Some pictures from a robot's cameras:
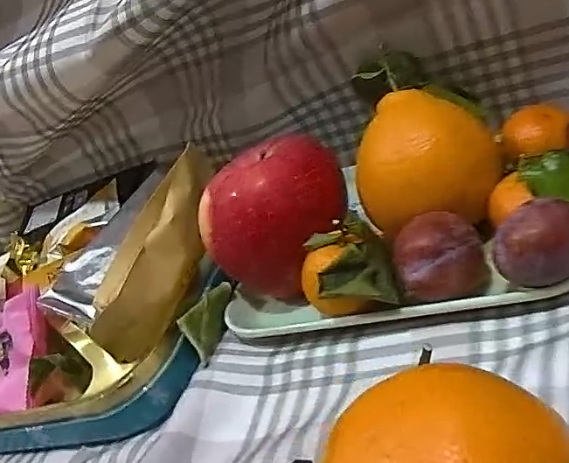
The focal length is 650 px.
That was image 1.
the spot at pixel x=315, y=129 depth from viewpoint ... 39.4 cm.
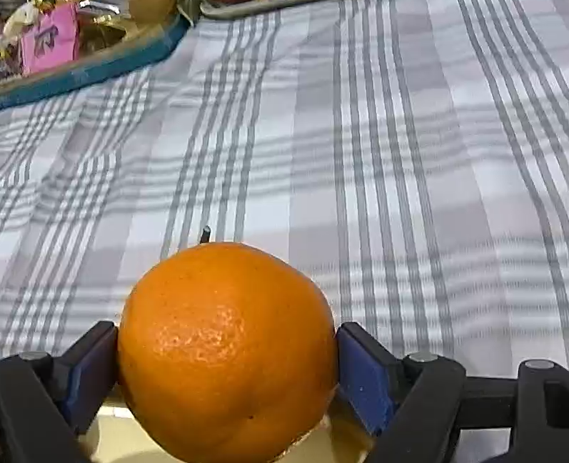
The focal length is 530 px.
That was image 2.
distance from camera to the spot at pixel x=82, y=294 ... 29.1 cm.
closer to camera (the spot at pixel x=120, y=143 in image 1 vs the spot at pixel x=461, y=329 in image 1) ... The spot at pixel x=461, y=329 in image 1.
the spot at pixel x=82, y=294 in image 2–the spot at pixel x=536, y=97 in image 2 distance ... 28.7 cm.
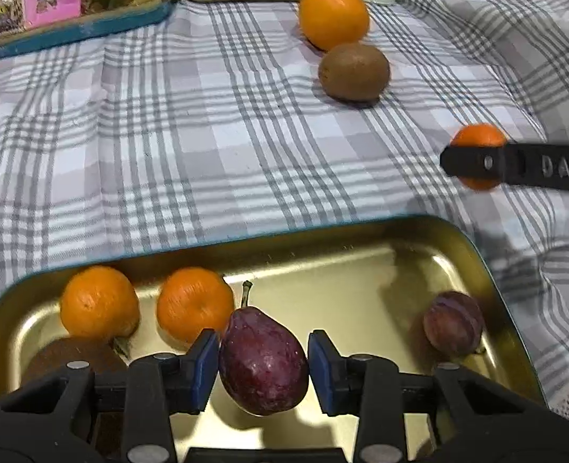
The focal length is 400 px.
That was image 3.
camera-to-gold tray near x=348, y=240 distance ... 25.5 cm.
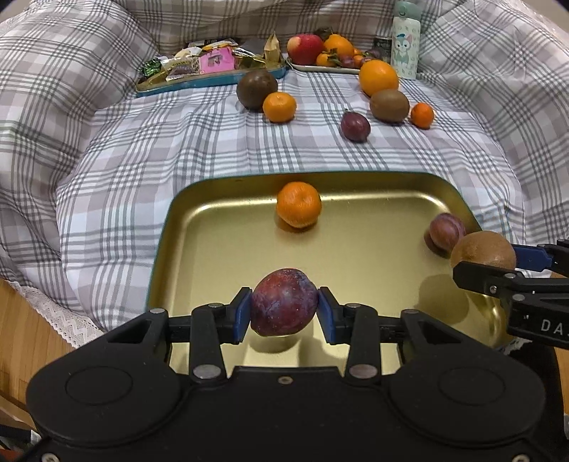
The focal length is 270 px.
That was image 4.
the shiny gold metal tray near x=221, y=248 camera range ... 24.5 cm.
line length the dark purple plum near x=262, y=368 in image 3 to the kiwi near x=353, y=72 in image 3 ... 24.7 cm.
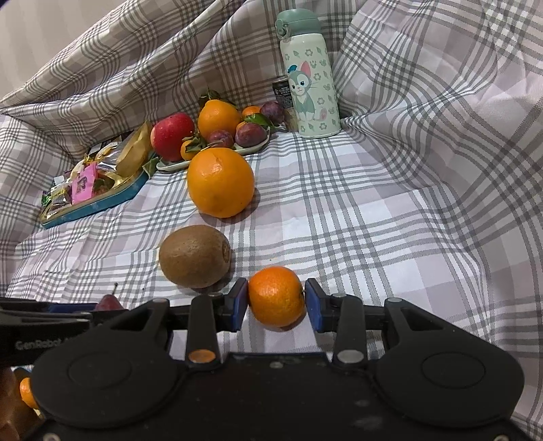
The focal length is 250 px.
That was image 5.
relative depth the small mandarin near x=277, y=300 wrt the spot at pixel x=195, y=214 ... -14.4 cm.
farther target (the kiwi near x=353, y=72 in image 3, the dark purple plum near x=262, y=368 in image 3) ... The kiwi.
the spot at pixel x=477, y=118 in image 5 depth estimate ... 11.1 cm.
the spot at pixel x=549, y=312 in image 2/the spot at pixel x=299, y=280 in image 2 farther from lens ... The spot at pixel x=549, y=312 in image 2.
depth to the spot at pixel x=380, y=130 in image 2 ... 30.6 cm.
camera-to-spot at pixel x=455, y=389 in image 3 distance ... 8.2 cm.
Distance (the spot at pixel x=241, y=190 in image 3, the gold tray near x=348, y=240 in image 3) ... 7.7 cm.
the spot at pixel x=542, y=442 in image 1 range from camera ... 11.5 cm.
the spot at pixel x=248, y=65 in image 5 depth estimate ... 36.8 cm.
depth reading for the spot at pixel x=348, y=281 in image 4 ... 22.8 cm.
